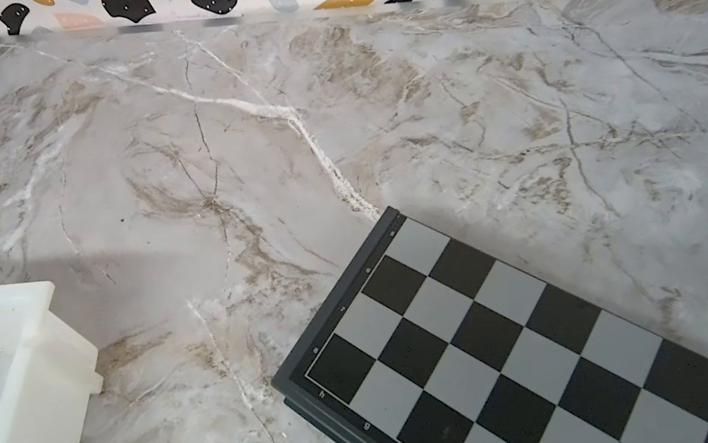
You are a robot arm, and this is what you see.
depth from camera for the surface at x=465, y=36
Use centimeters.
Approximately 44.6 cm
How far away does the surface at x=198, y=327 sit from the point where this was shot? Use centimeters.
Approximately 33.1 cm
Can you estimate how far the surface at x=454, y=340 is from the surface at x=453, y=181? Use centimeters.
Approximately 12.9 cm
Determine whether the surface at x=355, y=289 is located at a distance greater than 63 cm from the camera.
No
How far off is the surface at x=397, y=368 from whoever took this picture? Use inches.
Approximately 10.6 in
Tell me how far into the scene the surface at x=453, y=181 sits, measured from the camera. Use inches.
Approximately 14.6 in
